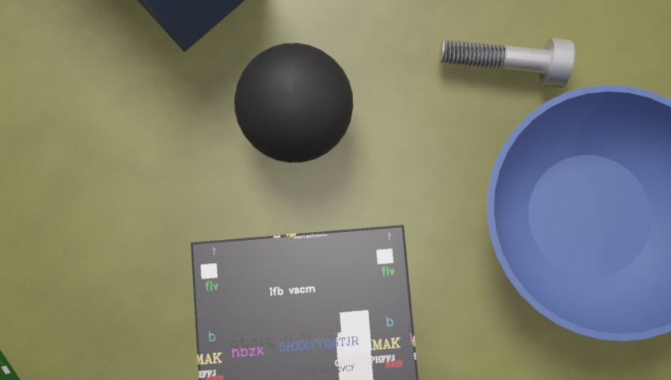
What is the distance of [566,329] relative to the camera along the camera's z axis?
1.058 ft

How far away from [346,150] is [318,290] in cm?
14.2

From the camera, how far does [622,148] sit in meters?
0.324

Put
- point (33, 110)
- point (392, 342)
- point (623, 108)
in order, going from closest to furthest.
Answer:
point (392, 342)
point (623, 108)
point (33, 110)

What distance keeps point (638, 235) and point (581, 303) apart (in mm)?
46

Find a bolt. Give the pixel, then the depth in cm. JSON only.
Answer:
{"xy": [516, 58], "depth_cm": 32.0}

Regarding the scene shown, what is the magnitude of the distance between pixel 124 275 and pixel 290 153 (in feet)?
0.345

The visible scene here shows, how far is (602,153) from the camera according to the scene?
0.327 metres

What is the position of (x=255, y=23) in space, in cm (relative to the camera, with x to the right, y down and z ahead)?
(-4.0, -8.4, 34.1)

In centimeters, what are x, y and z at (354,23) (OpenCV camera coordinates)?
(1.0, -8.4, 34.0)

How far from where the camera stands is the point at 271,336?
19.9cm

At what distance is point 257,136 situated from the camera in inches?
11.52

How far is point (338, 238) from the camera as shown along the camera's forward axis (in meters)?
0.202

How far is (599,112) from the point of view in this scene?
31.4 centimetres

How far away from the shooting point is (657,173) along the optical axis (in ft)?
1.055

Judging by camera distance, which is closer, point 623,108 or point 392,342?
point 392,342

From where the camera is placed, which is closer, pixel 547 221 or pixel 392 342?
pixel 392 342

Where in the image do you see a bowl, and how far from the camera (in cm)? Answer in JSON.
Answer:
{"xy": [589, 211], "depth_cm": 32.5}
